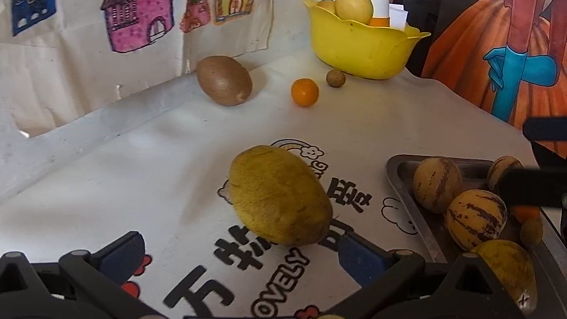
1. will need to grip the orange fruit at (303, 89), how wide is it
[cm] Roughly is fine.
About 3 centimetres.
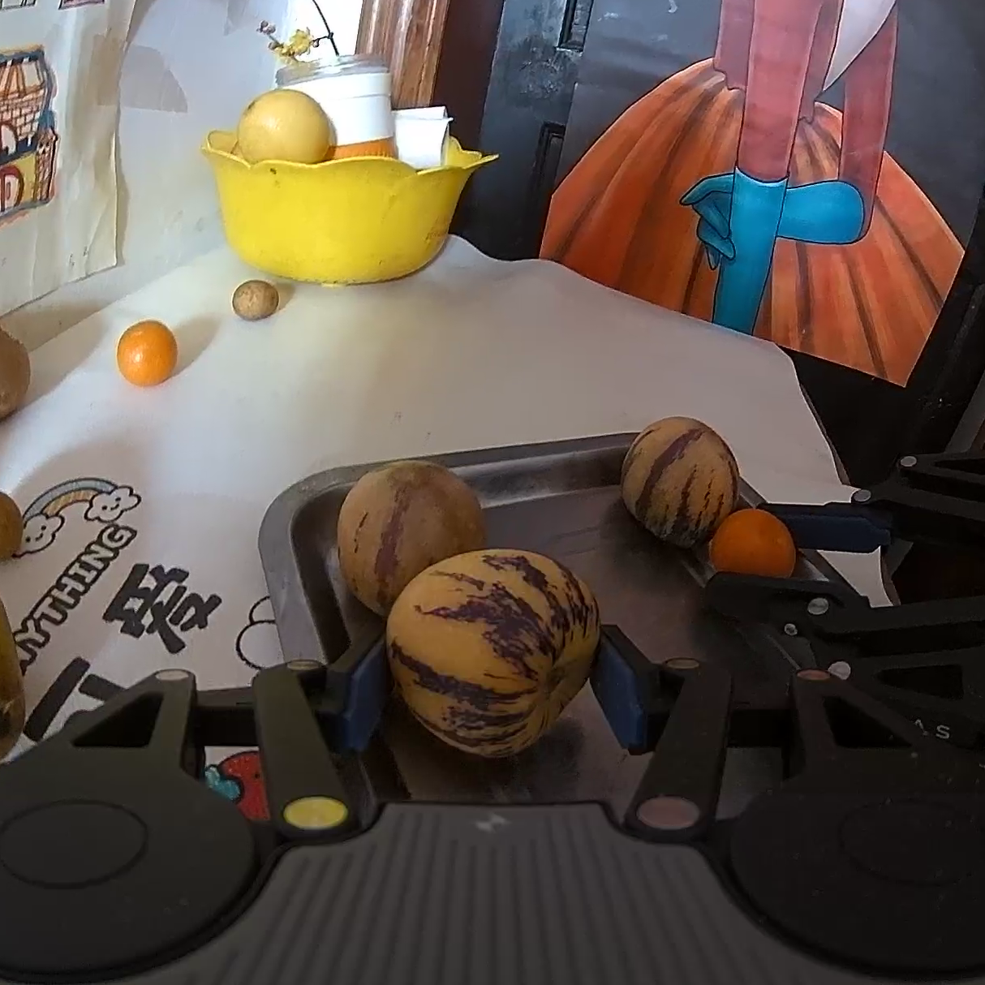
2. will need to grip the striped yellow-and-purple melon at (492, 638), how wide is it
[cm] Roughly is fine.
About 4 centimetres.
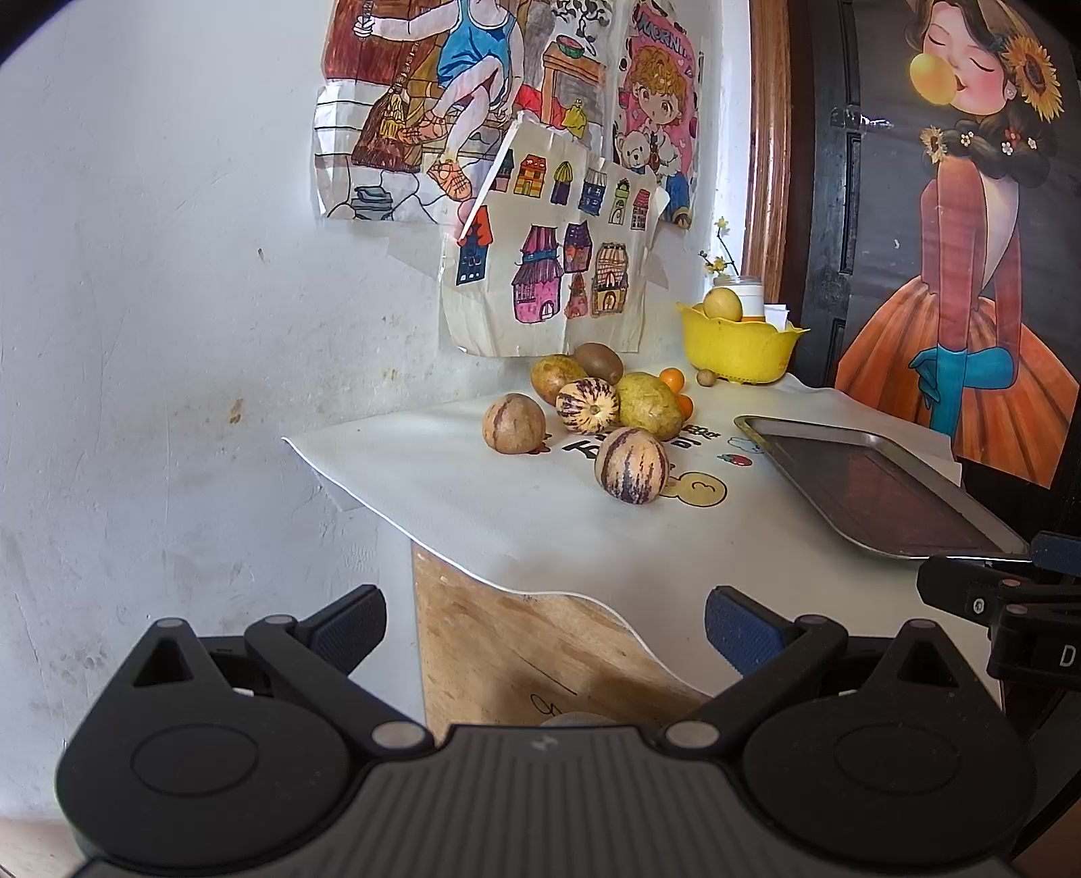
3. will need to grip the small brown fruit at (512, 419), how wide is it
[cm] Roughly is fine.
About 5 centimetres.
